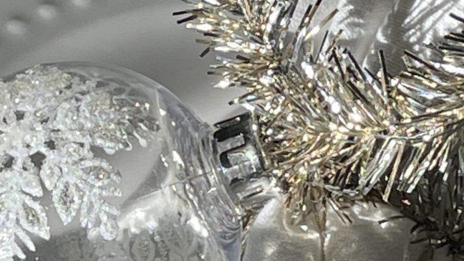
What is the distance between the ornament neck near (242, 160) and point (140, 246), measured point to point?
1.0 inches
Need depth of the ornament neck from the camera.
11.0 inches
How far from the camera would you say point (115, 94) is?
10.9 inches
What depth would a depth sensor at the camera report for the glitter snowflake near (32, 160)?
10.5 inches
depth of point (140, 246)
10.6 inches
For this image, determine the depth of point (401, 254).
10.9 inches
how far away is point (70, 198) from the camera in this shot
10.5 inches
